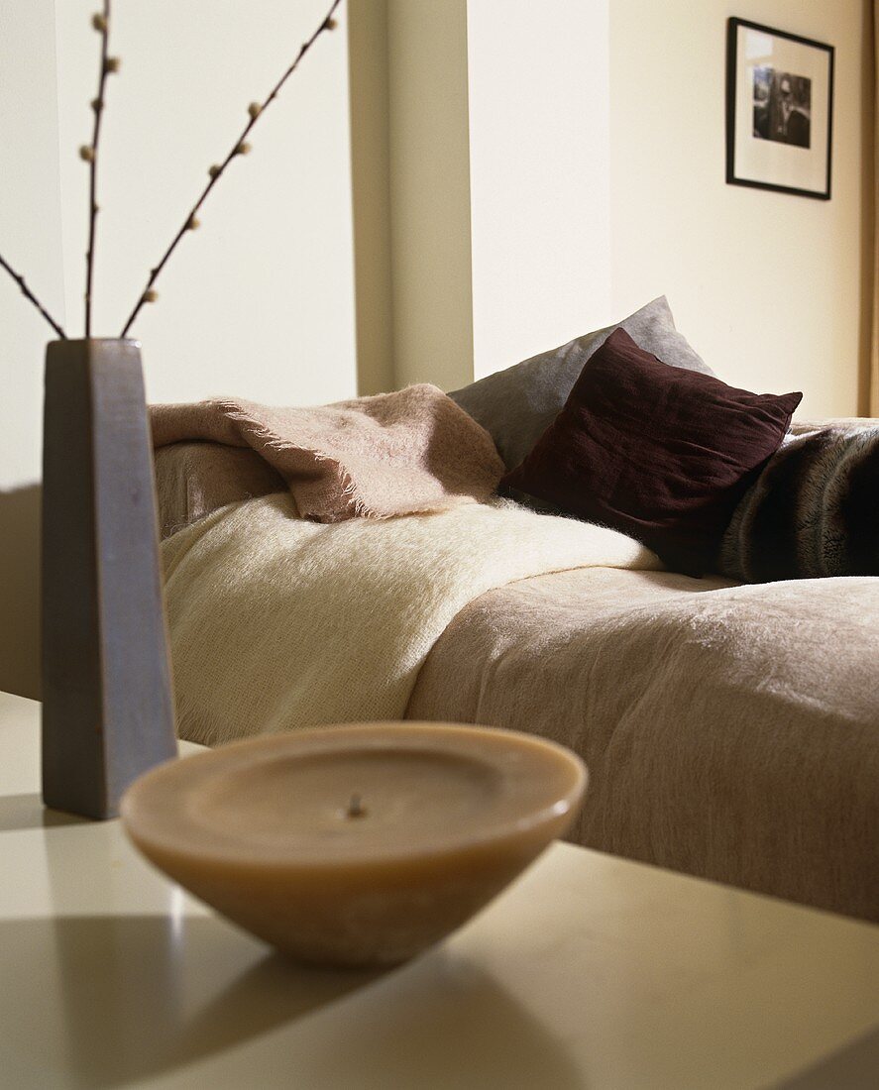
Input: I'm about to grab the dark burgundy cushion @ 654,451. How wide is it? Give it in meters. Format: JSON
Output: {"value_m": 0.43}
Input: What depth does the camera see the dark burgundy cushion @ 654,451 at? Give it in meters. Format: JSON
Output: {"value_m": 3.06}
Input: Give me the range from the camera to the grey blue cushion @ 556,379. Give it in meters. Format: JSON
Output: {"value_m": 3.37}
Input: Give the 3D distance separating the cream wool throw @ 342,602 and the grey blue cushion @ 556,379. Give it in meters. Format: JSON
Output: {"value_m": 0.88}
